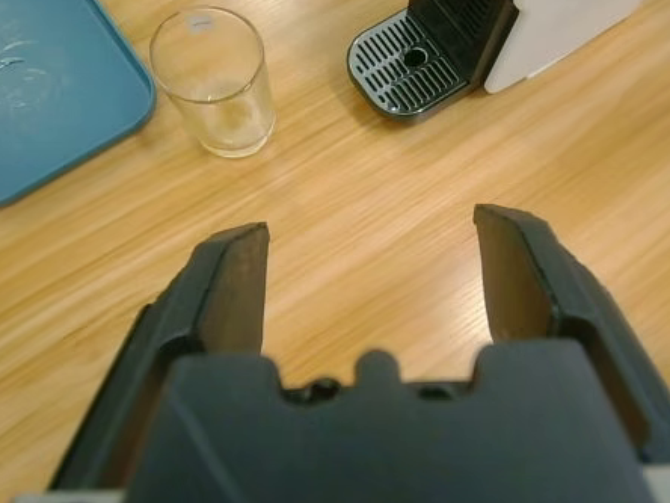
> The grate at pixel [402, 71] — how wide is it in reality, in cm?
Approx. 7.1 cm
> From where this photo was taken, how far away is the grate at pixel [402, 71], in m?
Approx. 0.359 m
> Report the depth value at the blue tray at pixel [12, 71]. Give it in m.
Approx. 0.361 m
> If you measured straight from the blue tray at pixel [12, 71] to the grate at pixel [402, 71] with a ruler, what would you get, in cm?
Approx. 31.7 cm
